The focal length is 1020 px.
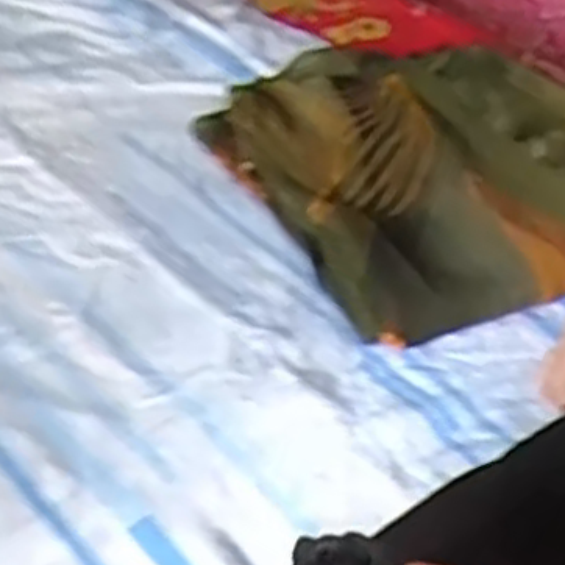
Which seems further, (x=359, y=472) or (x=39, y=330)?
(x=39, y=330)

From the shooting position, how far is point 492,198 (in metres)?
0.719

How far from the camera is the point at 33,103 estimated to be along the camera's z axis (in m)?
0.833

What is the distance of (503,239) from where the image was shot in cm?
68.8

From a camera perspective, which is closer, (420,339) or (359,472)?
(359,472)

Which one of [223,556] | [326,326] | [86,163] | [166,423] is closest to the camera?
[223,556]

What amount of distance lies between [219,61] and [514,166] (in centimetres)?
25.9

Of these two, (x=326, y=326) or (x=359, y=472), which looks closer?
(x=359, y=472)

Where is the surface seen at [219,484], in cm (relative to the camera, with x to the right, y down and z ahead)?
(-3.6, 11.4, 57.5)

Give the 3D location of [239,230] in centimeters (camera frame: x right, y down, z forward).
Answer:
(-2.9, -3.5, 73.4)

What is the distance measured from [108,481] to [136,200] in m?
0.246

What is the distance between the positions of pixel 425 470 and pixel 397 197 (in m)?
0.216

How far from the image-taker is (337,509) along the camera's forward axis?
1.838ft

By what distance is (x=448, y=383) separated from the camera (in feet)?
2.024

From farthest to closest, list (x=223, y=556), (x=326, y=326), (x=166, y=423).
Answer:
(x=326, y=326) > (x=166, y=423) > (x=223, y=556)

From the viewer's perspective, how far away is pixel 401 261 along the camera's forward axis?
65.8 cm

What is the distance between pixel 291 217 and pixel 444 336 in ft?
0.459

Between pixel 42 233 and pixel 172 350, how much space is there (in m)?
0.151

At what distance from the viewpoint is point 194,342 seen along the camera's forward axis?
65.2cm

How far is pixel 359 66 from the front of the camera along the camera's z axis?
83.3 centimetres

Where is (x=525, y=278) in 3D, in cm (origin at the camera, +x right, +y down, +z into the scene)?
(15.9, -0.3, 66.4)

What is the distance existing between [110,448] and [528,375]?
258mm

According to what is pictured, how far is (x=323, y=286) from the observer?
67.1 centimetres
